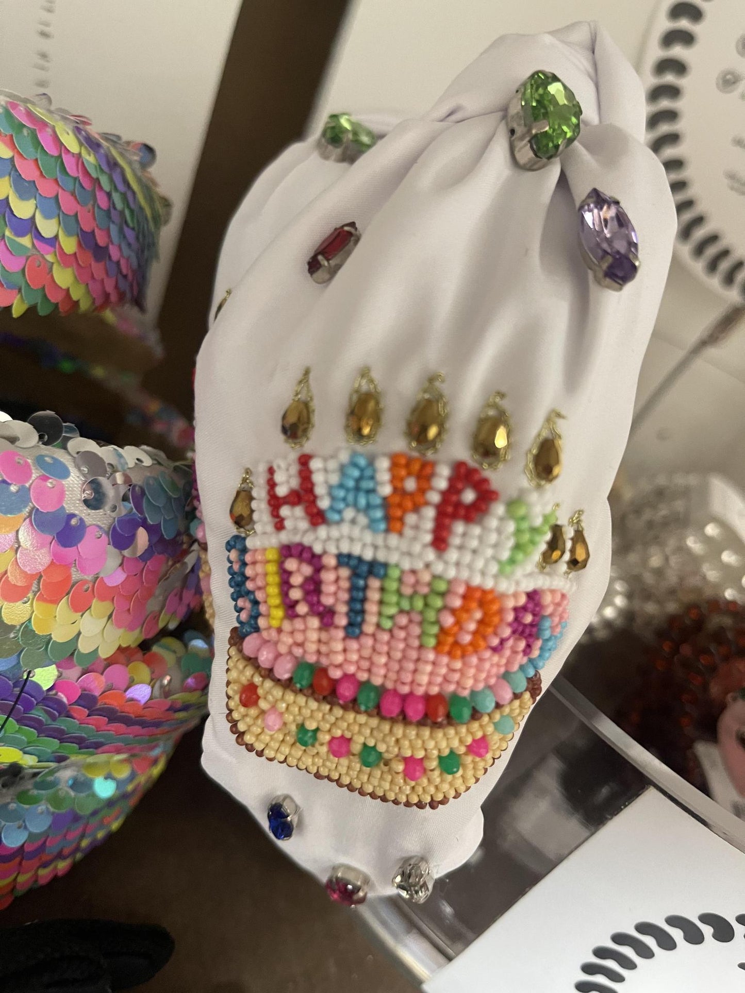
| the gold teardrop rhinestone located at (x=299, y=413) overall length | 0.013 m |
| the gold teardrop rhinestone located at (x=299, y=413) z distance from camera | 0.149 m |
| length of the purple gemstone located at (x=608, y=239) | 0.016 m |
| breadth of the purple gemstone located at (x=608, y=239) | 0.009 m |
